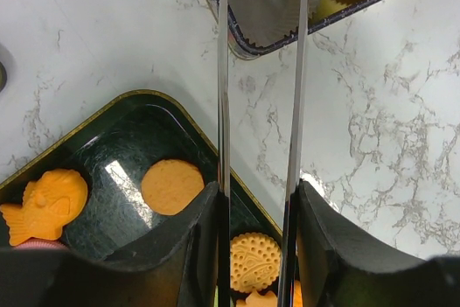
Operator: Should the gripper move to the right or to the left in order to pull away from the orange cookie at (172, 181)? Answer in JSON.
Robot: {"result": "right"}
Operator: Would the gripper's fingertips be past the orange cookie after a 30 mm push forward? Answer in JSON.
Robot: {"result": false}
